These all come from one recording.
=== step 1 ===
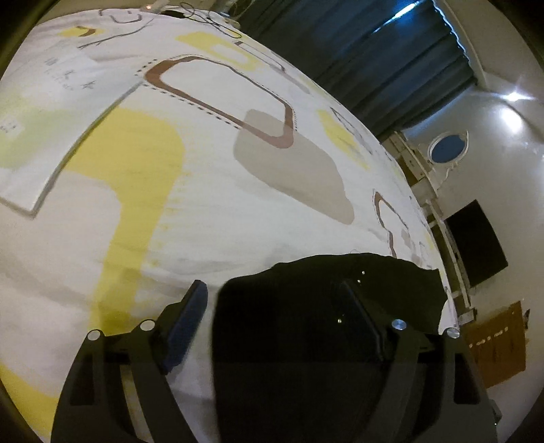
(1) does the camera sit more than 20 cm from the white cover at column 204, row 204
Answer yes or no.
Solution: no
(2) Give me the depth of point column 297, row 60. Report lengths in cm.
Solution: 250.9
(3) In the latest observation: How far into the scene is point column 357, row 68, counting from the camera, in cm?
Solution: 248.8
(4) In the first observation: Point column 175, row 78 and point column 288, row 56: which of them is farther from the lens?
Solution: point column 288, row 56
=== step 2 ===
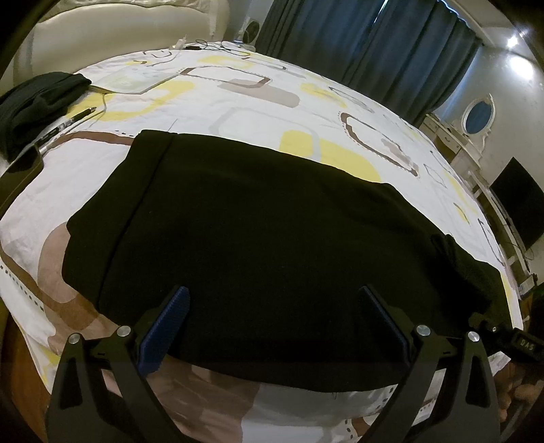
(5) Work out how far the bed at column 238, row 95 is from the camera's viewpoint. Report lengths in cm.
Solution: 35.6
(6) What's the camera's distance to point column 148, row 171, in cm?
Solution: 14.7
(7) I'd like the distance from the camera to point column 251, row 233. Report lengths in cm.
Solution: 14.3
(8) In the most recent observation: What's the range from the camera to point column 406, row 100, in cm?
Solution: 209.0
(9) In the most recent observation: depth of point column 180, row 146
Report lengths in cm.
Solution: 16.9
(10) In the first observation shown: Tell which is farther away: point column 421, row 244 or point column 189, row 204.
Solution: point column 421, row 244
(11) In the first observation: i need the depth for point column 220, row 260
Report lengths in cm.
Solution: 14.5
